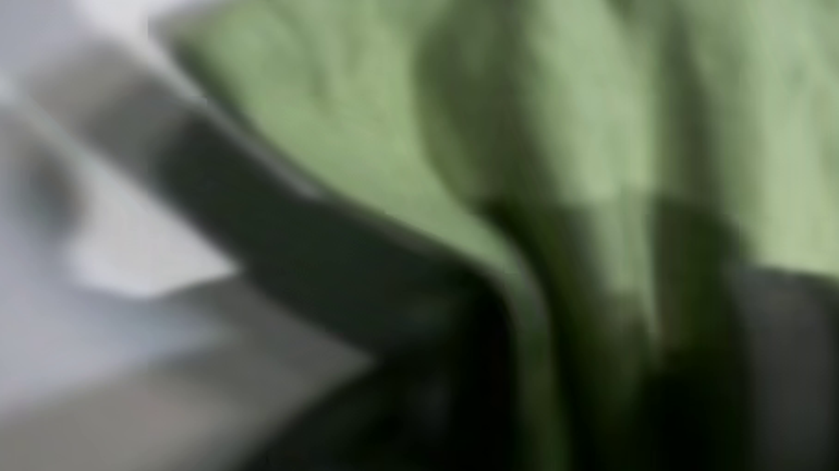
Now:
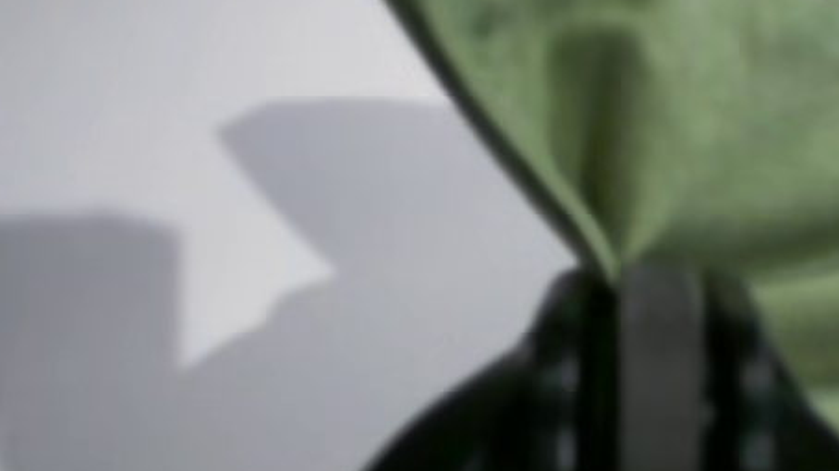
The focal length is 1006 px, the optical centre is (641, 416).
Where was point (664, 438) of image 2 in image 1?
moved
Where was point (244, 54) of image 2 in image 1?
out of view
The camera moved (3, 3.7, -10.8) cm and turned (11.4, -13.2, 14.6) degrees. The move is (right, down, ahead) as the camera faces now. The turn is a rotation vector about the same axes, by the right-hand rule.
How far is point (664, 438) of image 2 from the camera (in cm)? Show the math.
Same point in image 1: it moved, so can't triangulate
Depth by eye ~ 9.3 cm
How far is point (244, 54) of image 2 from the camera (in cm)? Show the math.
Same point in image 1: out of view, so can't triangulate
Depth by eye ~ 22.0 cm
